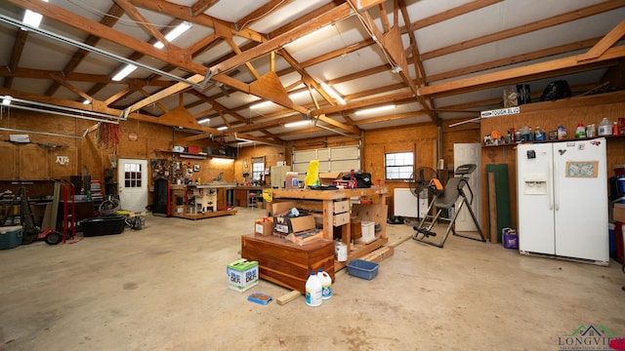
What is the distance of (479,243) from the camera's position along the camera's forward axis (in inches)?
170

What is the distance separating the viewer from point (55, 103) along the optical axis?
538cm

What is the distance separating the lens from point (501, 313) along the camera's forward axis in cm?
200

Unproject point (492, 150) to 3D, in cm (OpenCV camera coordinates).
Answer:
(349, -48, 462)

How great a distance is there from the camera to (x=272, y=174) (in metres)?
10.6

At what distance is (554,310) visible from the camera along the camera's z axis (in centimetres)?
204

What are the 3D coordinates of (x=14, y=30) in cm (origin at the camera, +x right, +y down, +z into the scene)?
(-489, -238, 390)

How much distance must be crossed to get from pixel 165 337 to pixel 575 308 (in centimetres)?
336

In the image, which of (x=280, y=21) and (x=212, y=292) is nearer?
(x=212, y=292)

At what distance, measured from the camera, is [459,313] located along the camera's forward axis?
2.00 m

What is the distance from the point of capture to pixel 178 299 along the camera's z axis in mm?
2273

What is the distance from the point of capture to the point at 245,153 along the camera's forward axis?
12570 mm

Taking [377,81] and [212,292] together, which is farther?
[377,81]

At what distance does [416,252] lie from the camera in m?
3.83

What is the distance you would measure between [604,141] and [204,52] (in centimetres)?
690

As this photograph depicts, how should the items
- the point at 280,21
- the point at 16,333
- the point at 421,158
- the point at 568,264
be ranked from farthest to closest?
the point at 421,158 > the point at 280,21 > the point at 568,264 > the point at 16,333

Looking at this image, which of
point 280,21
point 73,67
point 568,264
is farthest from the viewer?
point 73,67

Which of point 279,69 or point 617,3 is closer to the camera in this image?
point 617,3

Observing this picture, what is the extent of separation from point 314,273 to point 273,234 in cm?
76

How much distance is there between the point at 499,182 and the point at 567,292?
7.81 feet

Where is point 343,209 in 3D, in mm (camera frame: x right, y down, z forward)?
(382, 419, 2959)

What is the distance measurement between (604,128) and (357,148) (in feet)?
20.2

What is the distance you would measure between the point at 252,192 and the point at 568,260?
9.87 m
